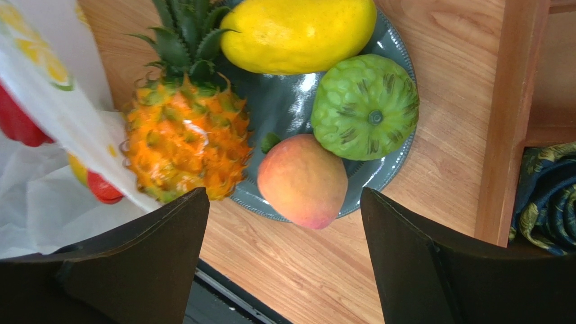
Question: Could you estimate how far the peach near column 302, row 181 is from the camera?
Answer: 21.4cm

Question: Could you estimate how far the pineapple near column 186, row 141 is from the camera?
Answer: 20.4cm

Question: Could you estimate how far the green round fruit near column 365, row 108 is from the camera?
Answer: 18.5cm

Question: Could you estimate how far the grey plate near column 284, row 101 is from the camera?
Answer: 27.2cm

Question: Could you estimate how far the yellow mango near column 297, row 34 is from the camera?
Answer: 19.4cm

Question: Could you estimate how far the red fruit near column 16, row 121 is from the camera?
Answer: 30.5cm

